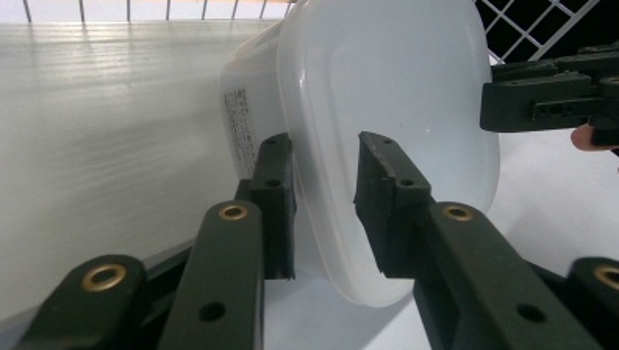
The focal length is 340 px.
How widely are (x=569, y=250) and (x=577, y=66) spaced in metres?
0.169

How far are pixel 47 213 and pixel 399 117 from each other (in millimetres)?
145

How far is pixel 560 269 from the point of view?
0.253 meters

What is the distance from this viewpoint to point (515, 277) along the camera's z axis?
57mm

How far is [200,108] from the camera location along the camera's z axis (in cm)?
19.2

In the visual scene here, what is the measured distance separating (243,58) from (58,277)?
0.108 m

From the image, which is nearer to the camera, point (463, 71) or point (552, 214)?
point (463, 71)

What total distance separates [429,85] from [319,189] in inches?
3.10

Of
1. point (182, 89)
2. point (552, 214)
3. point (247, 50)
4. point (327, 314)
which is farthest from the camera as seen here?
point (552, 214)

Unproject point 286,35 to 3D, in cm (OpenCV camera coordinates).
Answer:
(-0.7, -4.5, 10.9)

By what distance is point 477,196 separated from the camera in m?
0.182

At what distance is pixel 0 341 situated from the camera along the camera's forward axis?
0.107m

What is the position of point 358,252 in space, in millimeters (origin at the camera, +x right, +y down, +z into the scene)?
(17, 27, 120)

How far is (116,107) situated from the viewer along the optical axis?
170mm

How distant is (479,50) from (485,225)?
0.437 feet

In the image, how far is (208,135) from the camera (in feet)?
0.598

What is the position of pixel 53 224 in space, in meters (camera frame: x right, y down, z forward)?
(-0.097, 0.019, 0.127)

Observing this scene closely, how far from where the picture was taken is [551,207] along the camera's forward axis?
0.301 meters

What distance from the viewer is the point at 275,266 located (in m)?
0.082

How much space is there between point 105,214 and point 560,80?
0.686ft

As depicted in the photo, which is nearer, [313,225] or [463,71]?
[313,225]

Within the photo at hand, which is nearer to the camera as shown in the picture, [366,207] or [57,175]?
[366,207]

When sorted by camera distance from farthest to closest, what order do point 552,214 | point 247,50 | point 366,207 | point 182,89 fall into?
point 552,214, point 182,89, point 247,50, point 366,207
